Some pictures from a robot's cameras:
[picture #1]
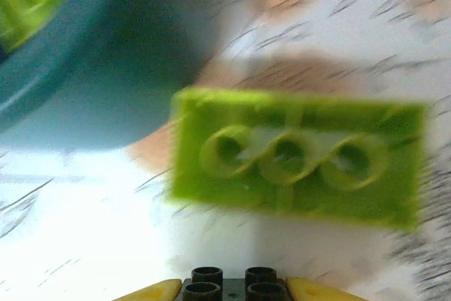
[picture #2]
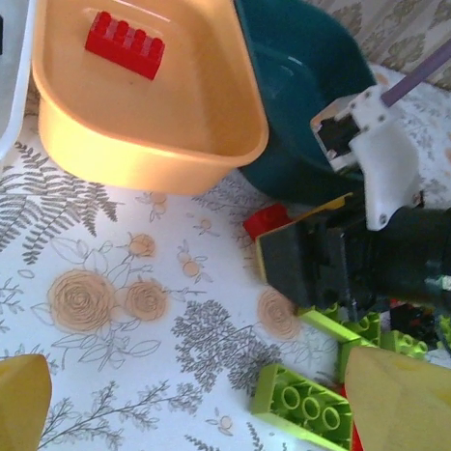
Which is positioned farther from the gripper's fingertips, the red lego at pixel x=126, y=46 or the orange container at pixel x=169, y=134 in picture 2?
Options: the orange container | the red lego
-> the red lego
